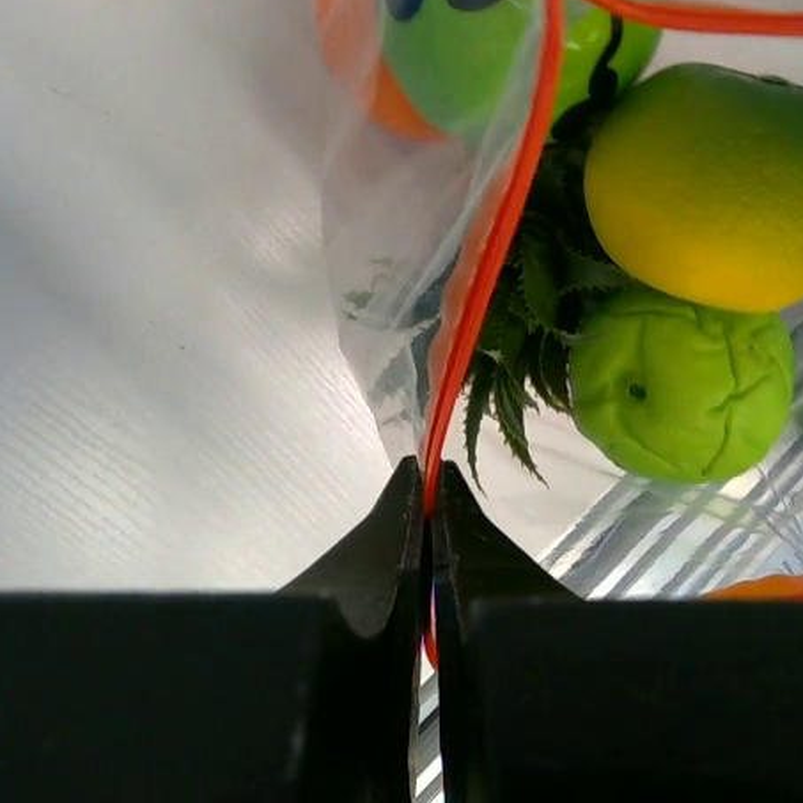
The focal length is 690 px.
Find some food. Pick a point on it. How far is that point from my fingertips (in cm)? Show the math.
Where the fingertips would meet: pixel (433, 473), depth ≈ 14.9 cm
Food: pixel (681, 387), depth ≈ 18.4 cm
Forward = object depth - fingertip depth = 18.4 - 14.9 = 3.5 cm
Right of the fingertips ≈ 6.6 cm
Down from the fingertips ≈ -1.8 cm
Distance = √(forward² + right² + down²) = √(3.5² + 6.6² + (-1.8)²) = 7.7 cm
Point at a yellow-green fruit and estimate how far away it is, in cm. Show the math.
Position in the image: (732, 181)
Opposite edges: (693, 300), (762, 78)
Size in pixels = √((762 - 693)² + (300 - 78)²) = 232 px
Real size ≈ 5.6 cm
Distance = focal length × real size / size in pixels = 690 × 5.6 / 232 = 16.7 cm
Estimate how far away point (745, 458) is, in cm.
18.8
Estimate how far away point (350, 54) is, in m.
0.292
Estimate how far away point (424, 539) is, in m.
0.101
